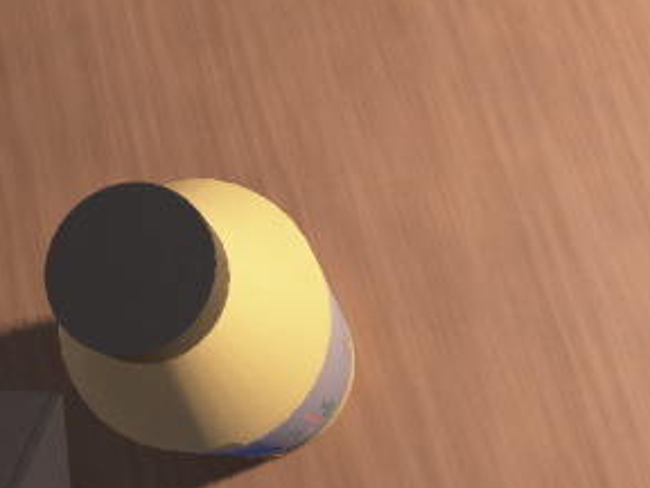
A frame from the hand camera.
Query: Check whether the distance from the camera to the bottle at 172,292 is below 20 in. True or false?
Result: True.
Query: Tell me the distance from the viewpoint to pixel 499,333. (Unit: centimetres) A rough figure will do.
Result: 31 cm.
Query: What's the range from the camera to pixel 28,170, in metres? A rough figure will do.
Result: 0.34 m.
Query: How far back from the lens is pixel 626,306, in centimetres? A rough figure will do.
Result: 31 cm.
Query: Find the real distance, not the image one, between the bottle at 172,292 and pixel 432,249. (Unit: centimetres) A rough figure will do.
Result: 17 cm.
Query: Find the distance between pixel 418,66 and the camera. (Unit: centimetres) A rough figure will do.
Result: 33 cm.
